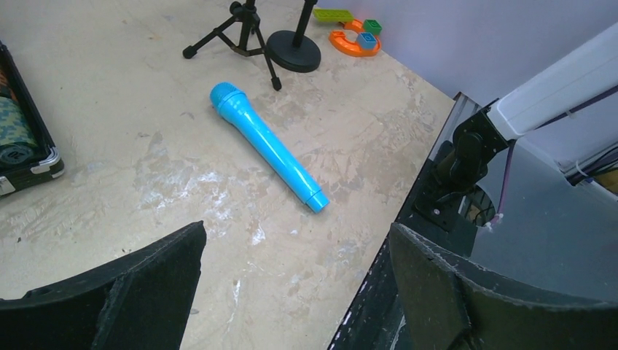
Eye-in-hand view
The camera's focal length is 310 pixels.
[request] How far ahead of your fingertips is the blue microphone at pixel (230, 101), counting only the way the gripper faces?
[reply] Approximately 29.1 centimeters
[request] Left or right of the gripper: the blue microphone at pixel (230, 101)?
[reply] Left
